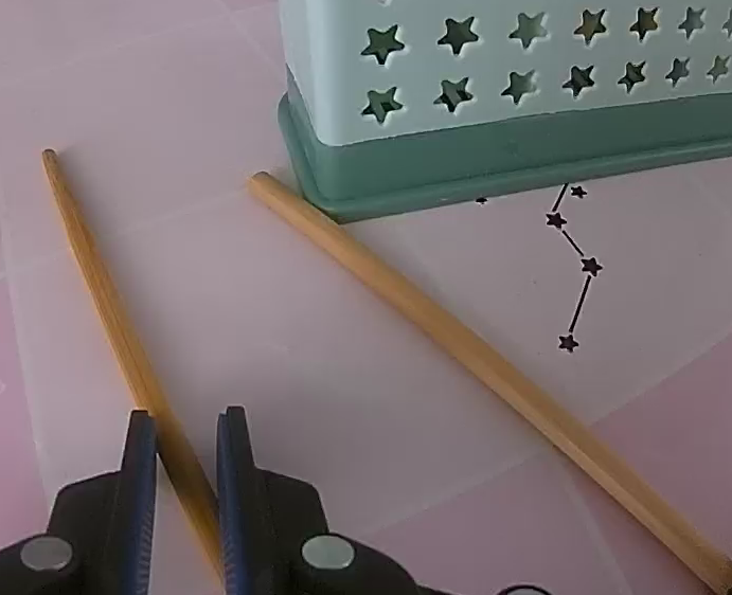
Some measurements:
* **pixel (249, 103) range from camera:** 20 centimetres.
* **pixel (394, 284) range from camera:** 15 centimetres.
* **pixel (172, 221) range from camera:** 17 centimetres.
* **pixel (96, 430) range from camera:** 13 centimetres.
* **pixel (649, 146) range from camera:** 18 centimetres.
